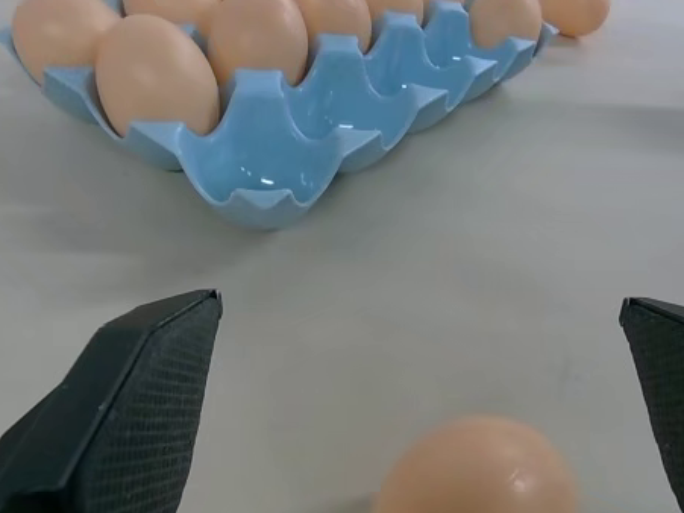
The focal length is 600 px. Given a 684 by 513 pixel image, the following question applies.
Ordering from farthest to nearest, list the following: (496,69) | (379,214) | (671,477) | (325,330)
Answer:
(496,69)
(379,214)
(325,330)
(671,477)

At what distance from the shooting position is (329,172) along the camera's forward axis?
0.616ft

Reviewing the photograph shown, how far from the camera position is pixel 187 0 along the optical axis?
8.79 inches

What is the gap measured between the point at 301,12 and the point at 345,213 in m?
0.08

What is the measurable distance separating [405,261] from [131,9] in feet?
0.45

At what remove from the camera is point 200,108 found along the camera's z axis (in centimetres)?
20.1

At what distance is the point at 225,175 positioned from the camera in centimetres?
19.7

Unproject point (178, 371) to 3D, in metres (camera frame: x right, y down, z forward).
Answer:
(-0.022, 0.016, 0.083)

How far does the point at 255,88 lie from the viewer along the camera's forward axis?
19.8cm

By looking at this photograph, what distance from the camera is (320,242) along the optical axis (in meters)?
0.20

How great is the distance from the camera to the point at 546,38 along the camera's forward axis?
0.991ft

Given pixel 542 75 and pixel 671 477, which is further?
pixel 542 75

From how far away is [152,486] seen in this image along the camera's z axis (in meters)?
0.07

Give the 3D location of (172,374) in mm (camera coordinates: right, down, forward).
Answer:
(-22, 16, 80)

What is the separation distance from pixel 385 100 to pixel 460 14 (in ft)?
0.26

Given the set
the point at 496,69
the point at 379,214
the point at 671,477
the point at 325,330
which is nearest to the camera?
the point at 671,477

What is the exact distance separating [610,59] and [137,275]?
31.8 cm

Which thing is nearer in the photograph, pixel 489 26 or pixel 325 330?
pixel 325 330

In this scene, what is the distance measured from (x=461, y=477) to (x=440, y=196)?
0.449 ft

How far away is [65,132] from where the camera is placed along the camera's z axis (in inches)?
9.52

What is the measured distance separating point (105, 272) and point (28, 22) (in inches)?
3.99

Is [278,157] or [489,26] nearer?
[278,157]

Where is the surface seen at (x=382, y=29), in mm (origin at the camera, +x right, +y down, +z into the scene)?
(17, -93, 249)
